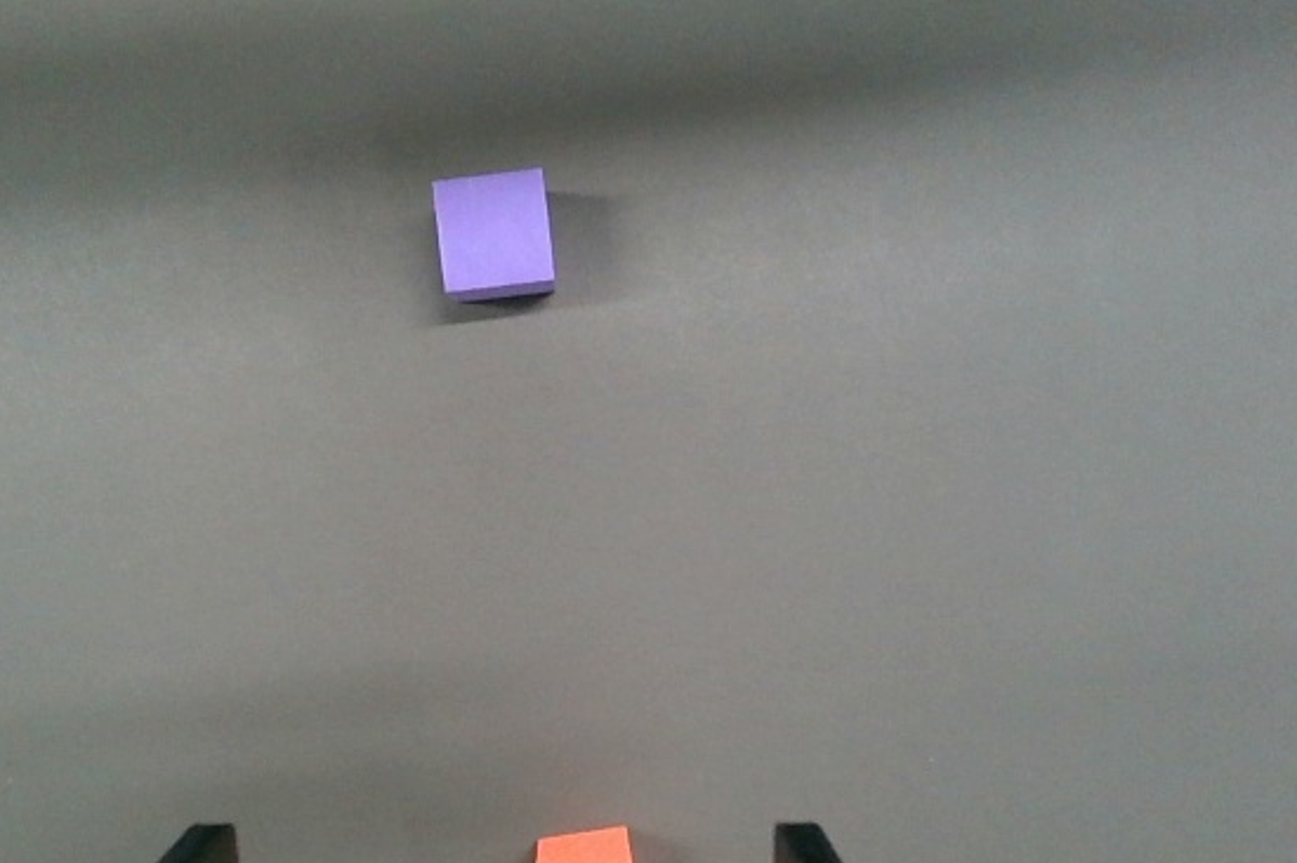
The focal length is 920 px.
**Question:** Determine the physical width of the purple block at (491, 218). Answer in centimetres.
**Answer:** 6.0 centimetres

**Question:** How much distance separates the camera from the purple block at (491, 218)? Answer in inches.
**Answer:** 19.8 inches

